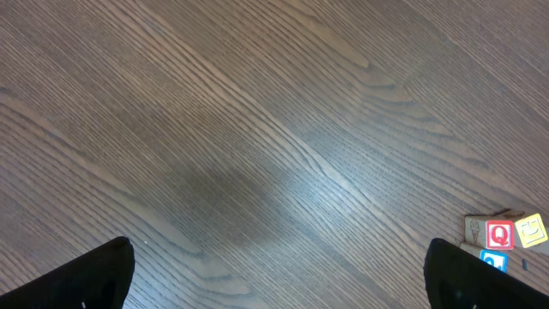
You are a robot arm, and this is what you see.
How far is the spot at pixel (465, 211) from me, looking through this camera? About 32.7 centimeters.
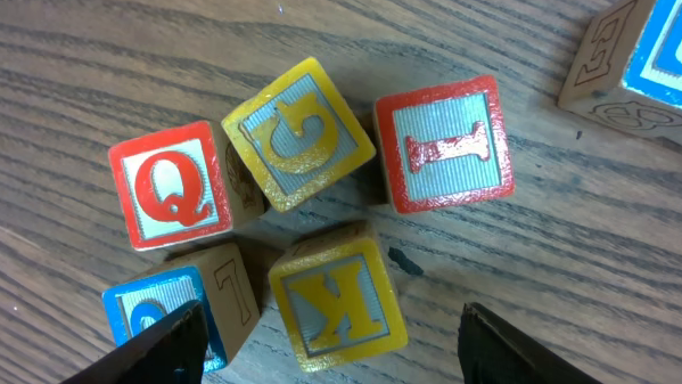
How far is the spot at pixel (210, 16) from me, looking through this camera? About 12.2 centimeters.
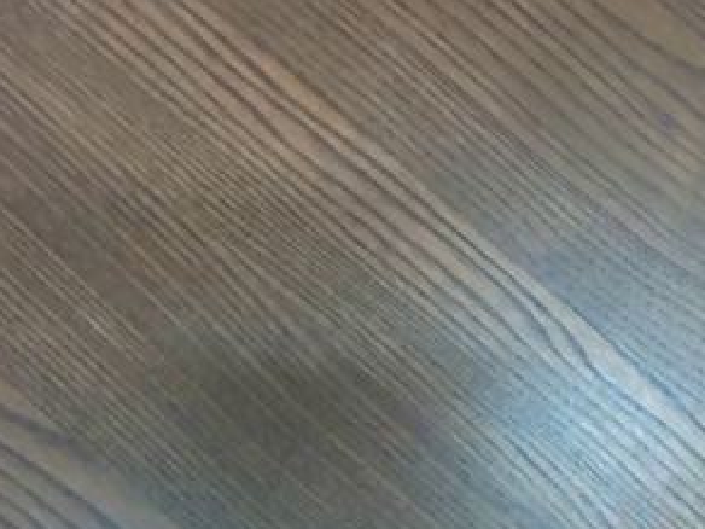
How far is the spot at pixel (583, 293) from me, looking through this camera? About 30.9 centimeters.
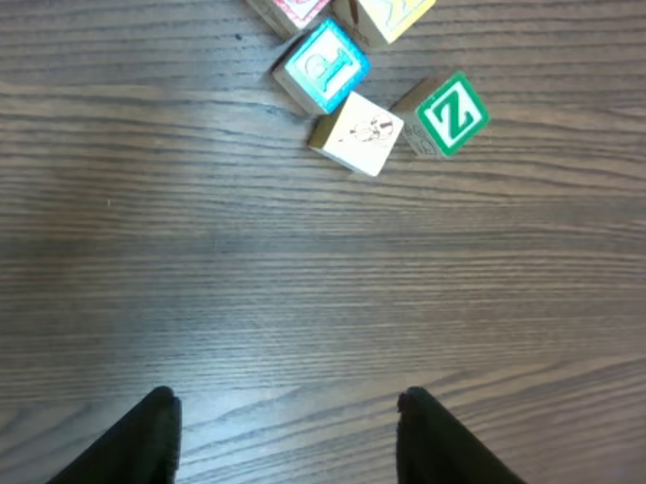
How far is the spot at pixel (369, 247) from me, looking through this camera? About 26.9 centimeters.
